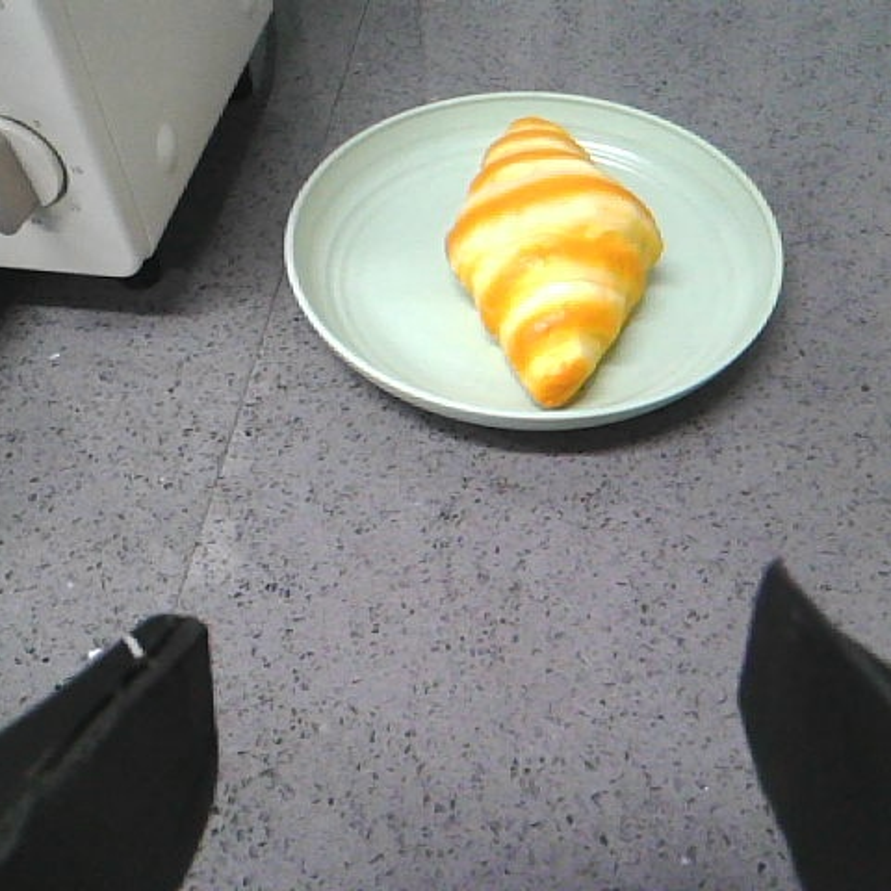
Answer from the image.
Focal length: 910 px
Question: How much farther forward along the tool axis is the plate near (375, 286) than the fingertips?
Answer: 278 mm

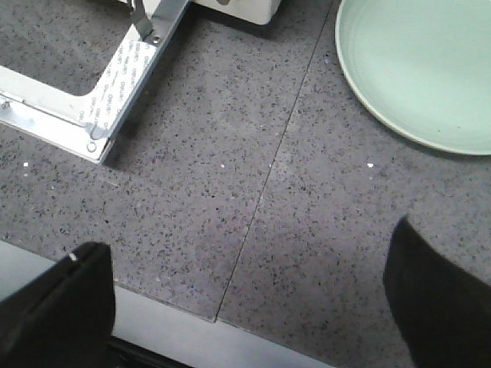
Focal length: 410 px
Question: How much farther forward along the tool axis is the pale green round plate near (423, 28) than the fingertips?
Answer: 289 mm

